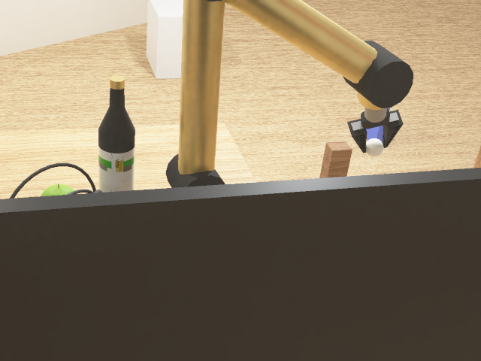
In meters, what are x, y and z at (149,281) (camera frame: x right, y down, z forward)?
(-0.084, 0.093, 0.636)

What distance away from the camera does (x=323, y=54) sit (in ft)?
4.195

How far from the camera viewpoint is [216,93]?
131.4cm

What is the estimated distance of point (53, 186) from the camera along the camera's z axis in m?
1.444

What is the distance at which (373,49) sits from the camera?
1.318 metres

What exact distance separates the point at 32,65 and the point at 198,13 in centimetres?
298.4

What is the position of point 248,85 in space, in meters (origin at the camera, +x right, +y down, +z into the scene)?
(0.046, -0.553, 4.022)

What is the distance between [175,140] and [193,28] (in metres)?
0.613

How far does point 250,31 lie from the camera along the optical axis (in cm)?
480.8

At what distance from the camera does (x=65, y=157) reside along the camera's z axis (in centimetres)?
168.6

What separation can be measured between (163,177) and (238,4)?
0.563 m

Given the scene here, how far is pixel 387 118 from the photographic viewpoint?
1467 mm

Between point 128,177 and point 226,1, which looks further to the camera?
point 128,177

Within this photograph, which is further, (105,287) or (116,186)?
(116,186)

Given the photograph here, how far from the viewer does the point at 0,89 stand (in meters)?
3.656

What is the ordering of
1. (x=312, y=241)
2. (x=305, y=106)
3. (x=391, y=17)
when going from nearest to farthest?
(x=312, y=241) < (x=305, y=106) < (x=391, y=17)

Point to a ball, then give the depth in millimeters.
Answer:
(374,147), 1571 millimeters

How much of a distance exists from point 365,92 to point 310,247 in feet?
2.309
